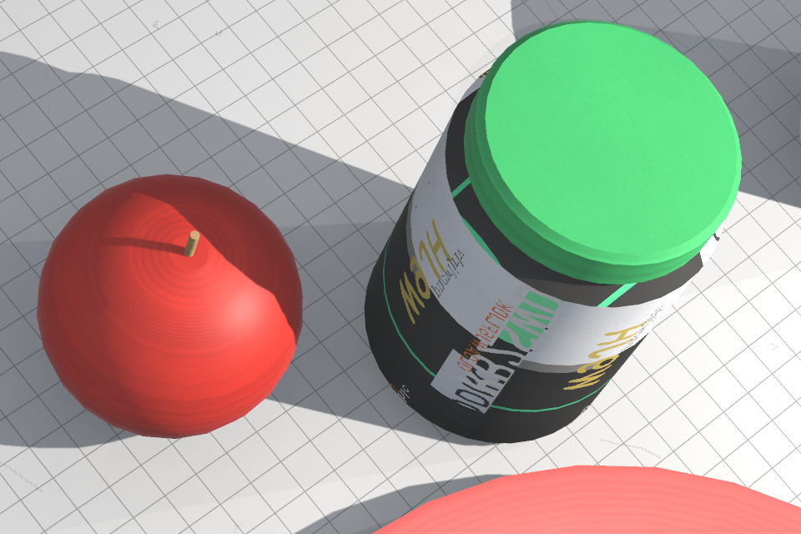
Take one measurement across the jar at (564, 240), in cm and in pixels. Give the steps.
Real size ≈ 7.4 cm
Opposite edges: (424, 168), (676, 298)
Apparent size = √((676 - 424)² + (298 - 168)²) = 284 px
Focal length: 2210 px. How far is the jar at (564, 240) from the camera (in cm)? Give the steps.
Depth = focal length · real size / apparent size = 2210 · 7.4 / 284 = 57.6 cm
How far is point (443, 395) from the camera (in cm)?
61.3
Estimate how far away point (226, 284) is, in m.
0.567
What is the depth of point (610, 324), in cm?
56.1
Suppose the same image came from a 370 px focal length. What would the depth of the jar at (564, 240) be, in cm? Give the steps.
Depth = focal length · real size / apparent size = 370 · 7.4 / 284 = 9.6 cm
